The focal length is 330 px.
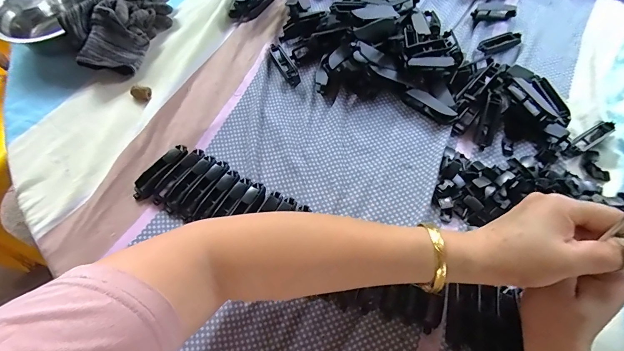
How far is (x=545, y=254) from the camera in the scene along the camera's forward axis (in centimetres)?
22.6

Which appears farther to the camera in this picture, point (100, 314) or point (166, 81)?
point (166, 81)

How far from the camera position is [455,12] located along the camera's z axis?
520mm

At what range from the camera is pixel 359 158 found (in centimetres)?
39.8

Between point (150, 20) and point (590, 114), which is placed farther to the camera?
point (150, 20)

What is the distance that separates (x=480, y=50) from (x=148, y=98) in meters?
0.46

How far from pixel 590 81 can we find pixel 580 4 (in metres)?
0.18

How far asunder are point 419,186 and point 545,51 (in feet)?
1.01

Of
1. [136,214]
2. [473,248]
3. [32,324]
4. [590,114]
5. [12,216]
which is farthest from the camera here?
[12,216]

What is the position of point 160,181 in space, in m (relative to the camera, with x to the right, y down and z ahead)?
(-0.168, 0.007, 0.367)

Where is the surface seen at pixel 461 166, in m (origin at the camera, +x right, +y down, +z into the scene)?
(0.172, -0.011, 0.381)

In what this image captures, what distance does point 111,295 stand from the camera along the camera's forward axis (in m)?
0.20

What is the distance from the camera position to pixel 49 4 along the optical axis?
51.1cm

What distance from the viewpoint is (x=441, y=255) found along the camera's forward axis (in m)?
0.25

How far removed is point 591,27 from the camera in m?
0.51

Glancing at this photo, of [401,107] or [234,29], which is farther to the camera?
[234,29]

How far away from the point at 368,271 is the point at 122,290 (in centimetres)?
16.8

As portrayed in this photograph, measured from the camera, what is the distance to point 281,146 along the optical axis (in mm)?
402

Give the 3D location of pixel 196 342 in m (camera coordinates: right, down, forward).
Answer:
(-0.107, 0.153, 0.306)

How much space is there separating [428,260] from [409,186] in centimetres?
13.7

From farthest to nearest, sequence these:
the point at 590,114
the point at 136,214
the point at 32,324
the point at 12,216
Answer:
1. the point at 12,216
2. the point at 590,114
3. the point at 136,214
4. the point at 32,324

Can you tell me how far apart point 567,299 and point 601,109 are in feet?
1.06

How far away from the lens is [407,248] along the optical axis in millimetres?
250
